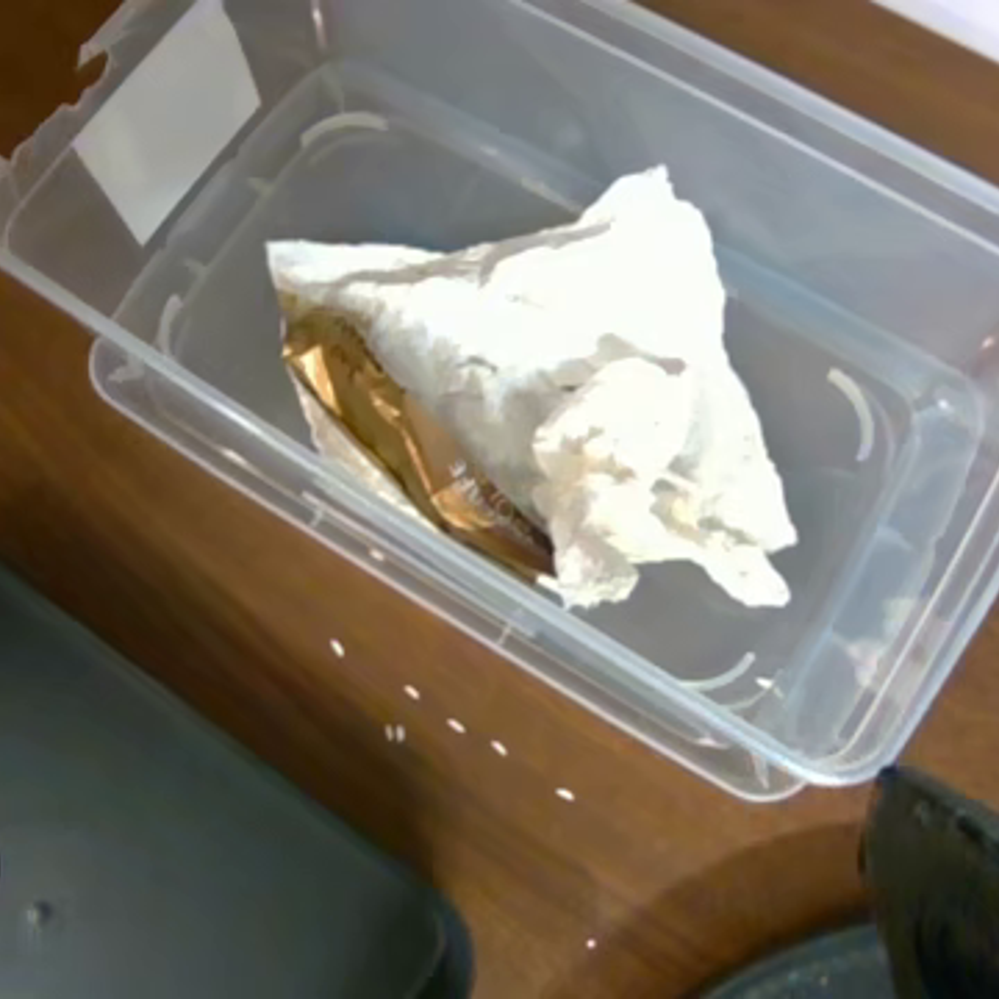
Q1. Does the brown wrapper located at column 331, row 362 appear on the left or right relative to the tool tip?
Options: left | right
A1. left

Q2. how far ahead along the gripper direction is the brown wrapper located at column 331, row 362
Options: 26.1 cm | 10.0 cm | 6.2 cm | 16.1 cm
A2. 26.1 cm

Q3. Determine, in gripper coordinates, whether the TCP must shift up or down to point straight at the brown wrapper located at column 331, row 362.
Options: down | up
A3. down

